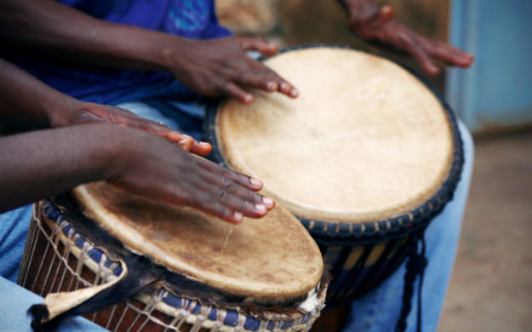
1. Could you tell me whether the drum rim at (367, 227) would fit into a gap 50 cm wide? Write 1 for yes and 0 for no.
1
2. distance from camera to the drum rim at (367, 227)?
101.9 cm
